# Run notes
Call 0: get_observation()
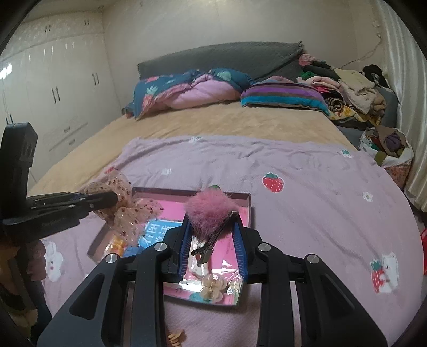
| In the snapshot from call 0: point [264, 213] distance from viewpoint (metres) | 0.32 |
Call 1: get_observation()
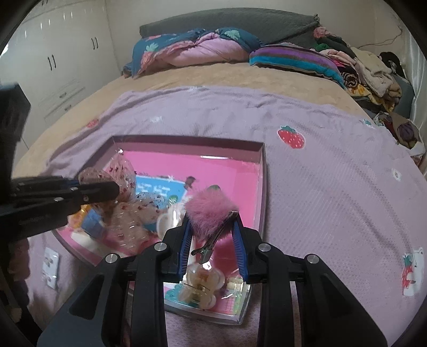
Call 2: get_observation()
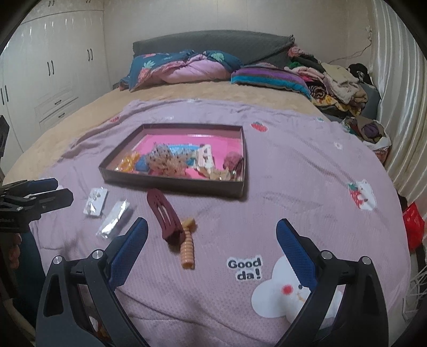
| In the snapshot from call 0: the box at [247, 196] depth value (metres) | 0.34 |
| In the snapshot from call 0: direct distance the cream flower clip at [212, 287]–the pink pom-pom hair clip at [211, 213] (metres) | 0.17 |
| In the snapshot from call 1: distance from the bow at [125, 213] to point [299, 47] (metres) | 1.21 |
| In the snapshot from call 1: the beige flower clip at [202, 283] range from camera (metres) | 0.12 |
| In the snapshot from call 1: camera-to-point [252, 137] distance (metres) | 0.29 |
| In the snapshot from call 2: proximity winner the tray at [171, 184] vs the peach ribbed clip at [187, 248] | peach ribbed clip |
